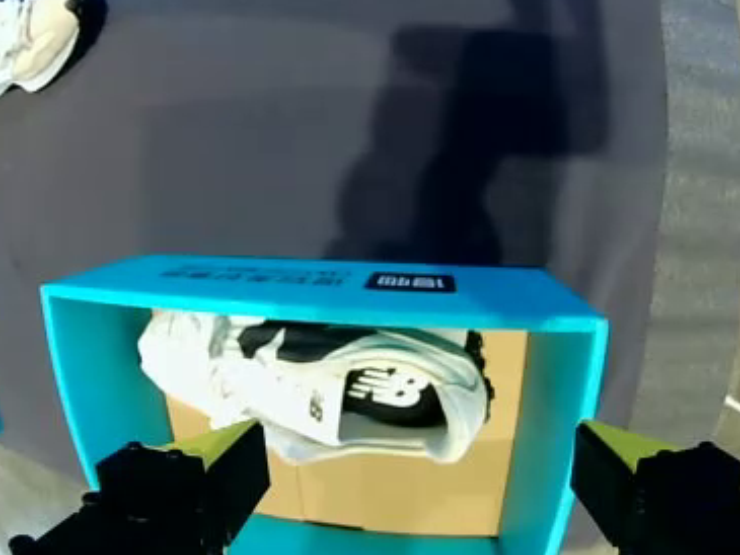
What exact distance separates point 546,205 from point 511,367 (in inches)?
5.51

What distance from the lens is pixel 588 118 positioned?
0.30 m

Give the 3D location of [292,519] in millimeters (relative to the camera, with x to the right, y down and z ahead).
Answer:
(-91, 265, 415)

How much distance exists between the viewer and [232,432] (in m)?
0.10

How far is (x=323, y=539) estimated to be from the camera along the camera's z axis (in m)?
0.39

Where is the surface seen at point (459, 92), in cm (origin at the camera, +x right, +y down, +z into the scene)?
(6.8, -14.8, 31.3)

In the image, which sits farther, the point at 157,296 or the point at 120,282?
the point at 120,282

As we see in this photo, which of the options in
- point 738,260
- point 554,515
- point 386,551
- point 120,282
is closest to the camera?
point 554,515

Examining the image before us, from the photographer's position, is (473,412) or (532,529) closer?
(473,412)

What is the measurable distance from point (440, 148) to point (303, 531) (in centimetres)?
40.4

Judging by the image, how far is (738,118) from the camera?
274 millimetres

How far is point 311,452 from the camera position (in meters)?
0.27

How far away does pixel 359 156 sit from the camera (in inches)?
13.18

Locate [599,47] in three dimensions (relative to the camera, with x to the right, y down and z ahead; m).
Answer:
(0.188, -0.196, 0.286)

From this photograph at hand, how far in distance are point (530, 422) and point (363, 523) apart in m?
0.22

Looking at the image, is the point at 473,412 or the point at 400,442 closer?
the point at 473,412

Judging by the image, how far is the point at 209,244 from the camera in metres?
0.37

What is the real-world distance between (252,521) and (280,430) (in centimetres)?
22.5

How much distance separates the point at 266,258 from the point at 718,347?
0.44m

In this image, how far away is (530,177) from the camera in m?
0.32

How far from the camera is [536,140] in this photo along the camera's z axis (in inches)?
12.27

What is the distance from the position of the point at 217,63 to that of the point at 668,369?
50.7 centimetres

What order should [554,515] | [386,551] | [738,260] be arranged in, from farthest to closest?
[386,551]
[738,260]
[554,515]
